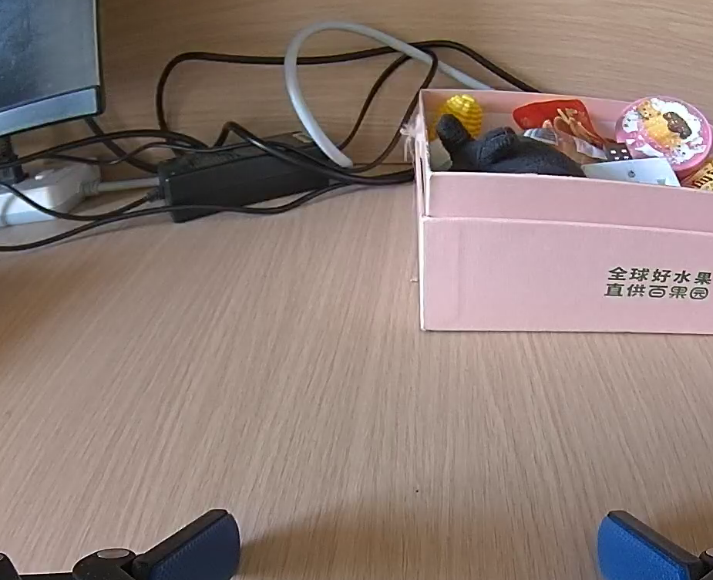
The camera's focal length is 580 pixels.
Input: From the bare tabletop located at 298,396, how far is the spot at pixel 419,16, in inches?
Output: 11.7 inches
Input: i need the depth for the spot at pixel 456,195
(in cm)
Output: 21.0 centimeters
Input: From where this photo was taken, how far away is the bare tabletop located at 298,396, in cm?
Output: 20.8 centimeters
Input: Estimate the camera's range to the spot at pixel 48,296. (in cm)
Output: 29.7 centimeters
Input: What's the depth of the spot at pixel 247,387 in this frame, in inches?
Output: 8.5 inches
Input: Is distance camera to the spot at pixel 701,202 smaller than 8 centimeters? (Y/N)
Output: N
